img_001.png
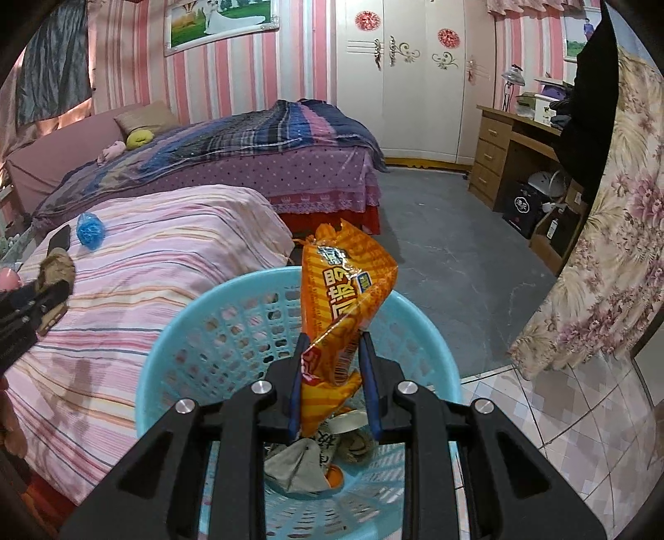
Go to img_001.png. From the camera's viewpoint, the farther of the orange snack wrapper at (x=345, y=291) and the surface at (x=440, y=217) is the surface at (x=440, y=217).
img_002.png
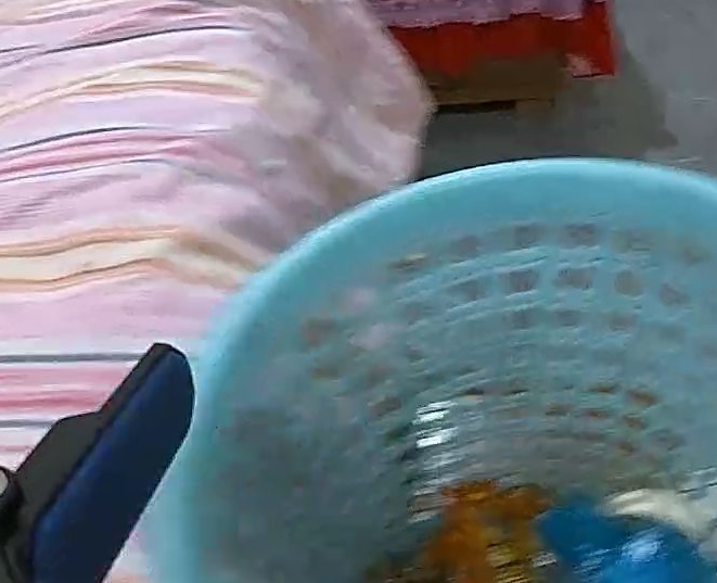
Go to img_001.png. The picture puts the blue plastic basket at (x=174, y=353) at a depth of 18.8cm.
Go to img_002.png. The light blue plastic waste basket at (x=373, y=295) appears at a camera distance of 25.6cm.
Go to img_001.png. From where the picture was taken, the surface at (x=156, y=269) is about 26.6cm away.
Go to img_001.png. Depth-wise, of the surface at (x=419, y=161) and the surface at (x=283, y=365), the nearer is the surface at (x=283, y=365).
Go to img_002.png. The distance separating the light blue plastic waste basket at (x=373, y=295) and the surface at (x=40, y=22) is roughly 34.0cm.
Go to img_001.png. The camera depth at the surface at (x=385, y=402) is 7.2cm.
